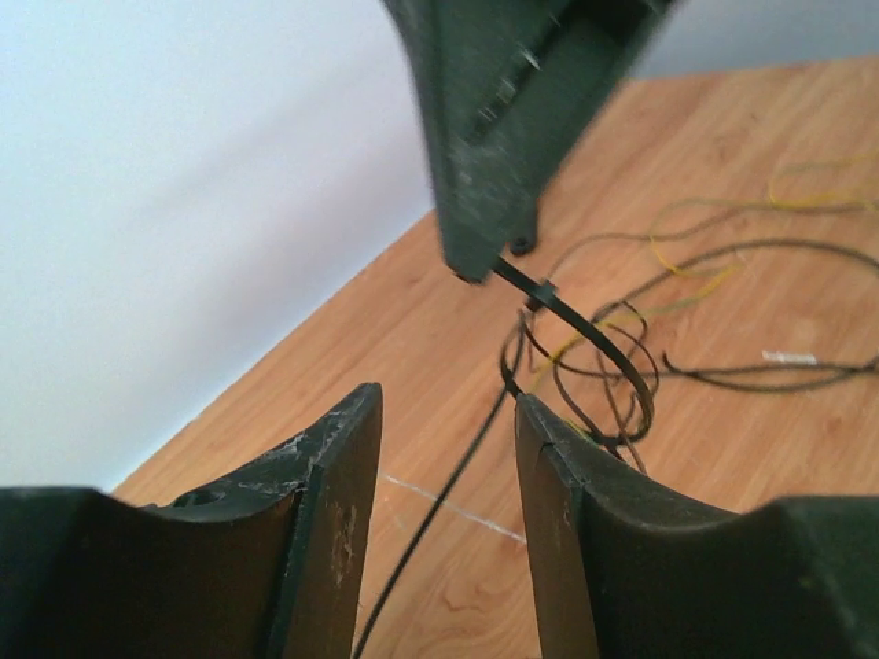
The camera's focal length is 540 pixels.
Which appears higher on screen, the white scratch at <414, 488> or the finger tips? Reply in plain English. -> The finger tips are higher in the picture.
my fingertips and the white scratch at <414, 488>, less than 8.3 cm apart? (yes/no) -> no
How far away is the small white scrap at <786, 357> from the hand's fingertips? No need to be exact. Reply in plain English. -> The gap is 24 cm.
